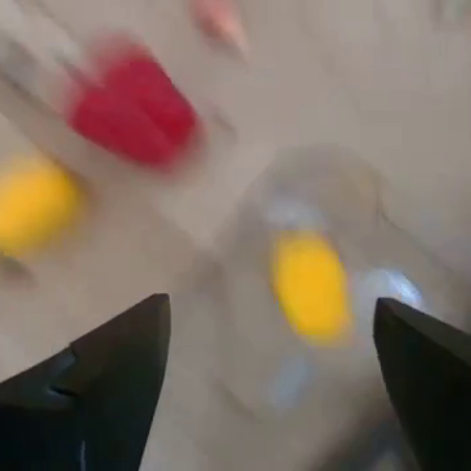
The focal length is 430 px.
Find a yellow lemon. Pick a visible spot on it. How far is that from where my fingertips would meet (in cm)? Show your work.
Where the fingertips would meet: pixel (279, 310), depth ≈ 10.9 cm
Yellow lemon: pixel (308, 270), depth ≈ 26.3 cm
Forward = object depth - fingertip depth = 26.3 - 10.9 = 15.4 cm
Right of the fingertips ≈ 3.3 cm
Down from the fingertips ≈ 0.1 cm
Distance = sqrt(forward^2 + right^2 + down^2) = sqrt(15.4^2 + 3.3^2 + 0.1^2) = 15.7 cm
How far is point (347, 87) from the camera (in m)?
0.300
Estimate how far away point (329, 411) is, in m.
0.309
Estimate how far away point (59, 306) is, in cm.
30.4
